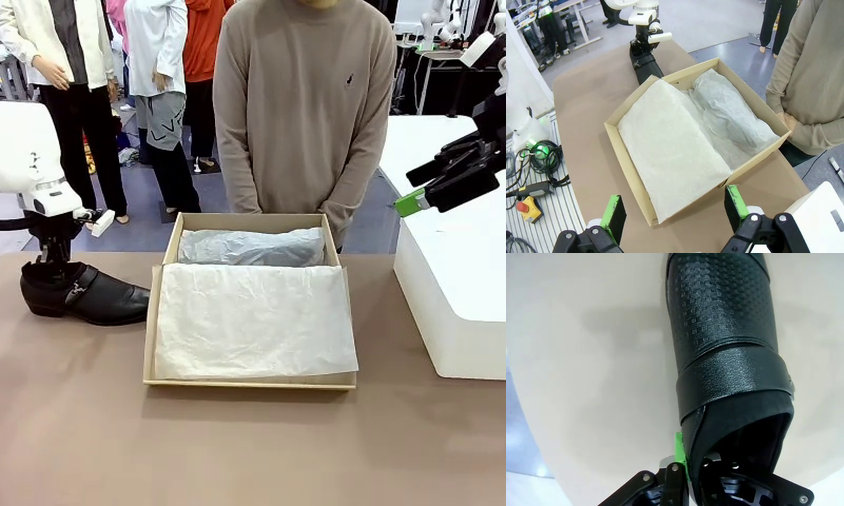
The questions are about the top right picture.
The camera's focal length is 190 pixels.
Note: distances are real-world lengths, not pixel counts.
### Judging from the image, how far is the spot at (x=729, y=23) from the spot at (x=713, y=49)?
I get 63.2 cm.

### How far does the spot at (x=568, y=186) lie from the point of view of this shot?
The camera is 59.3 cm from the spot at (x=568, y=186).

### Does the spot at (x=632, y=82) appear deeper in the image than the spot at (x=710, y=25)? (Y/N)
N

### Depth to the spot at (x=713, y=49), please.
Looks like 204.3 cm.

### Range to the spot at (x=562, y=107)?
It's roughly 71.7 cm from the lens.

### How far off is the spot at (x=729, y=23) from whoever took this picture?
The spot at (x=729, y=23) sits about 224.8 cm away.

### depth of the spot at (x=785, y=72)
I'd estimate 49.6 cm.

